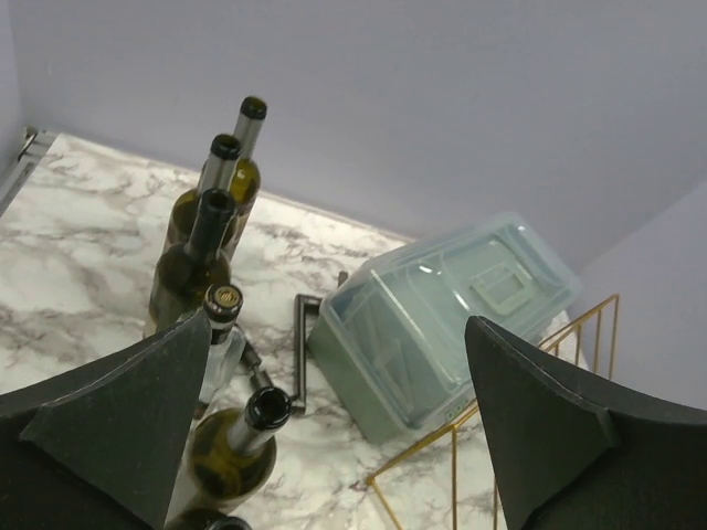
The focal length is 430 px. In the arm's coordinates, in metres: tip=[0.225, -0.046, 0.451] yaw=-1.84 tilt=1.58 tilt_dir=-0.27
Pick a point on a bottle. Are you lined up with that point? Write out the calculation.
Bottle: at (190, 265)
Spot straight below the gripper: (198, 499)
Gap right in the picture ≈ -0.058 m
Gap up in the picture ≈ 0.186 m
Picture right, in the arm's axes = (cos(yaw), sin(yaw)) = (cos(-1.84), sin(-1.84)) = (-0.266, -0.964)
Picture up, in the arm's axes = (-sin(yaw), cos(yaw)) = (0.964, -0.266)
Move = gap right · picture right + gap up · picture up = -0.058 · (-0.266, -0.964) + 0.186 · (0.964, -0.266) = (0.195, 0.006) m
Target = tip + move = (0.225, -0.046) + (0.195, 0.006) = (0.420, -0.040) m
Length of the move = √(0.195² + 0.006²) = 0.195 m
Lined up (within 0.02 m)? 0.195 ≥ 0.02, so no
